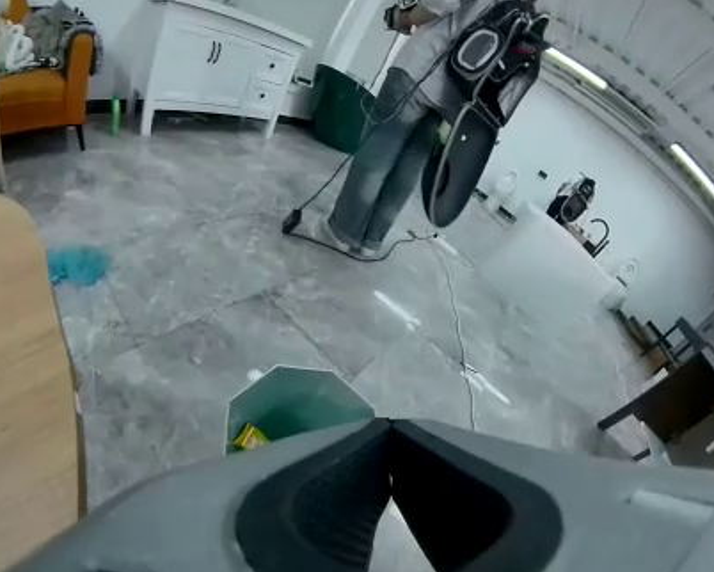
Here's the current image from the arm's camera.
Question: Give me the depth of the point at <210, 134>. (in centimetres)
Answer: Estimated at 159.2 centimetres.

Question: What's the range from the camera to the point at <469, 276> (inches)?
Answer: 66.1 inches or so.

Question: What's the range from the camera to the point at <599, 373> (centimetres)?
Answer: 154.9 centimetres, roughly.

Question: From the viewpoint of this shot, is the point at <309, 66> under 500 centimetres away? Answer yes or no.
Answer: yes

